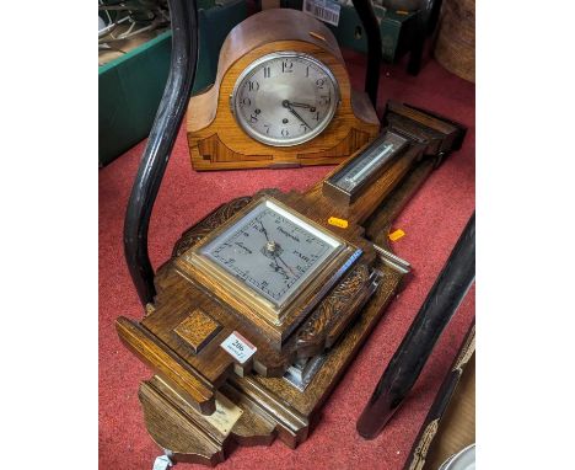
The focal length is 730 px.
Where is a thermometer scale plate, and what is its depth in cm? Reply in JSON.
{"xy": [364, 167], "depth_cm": 98.5}
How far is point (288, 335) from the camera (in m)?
0.773
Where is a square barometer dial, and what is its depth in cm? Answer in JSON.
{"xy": [268, 255], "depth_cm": 83.1}
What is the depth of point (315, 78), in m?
0.986
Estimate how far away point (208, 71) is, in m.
1.159
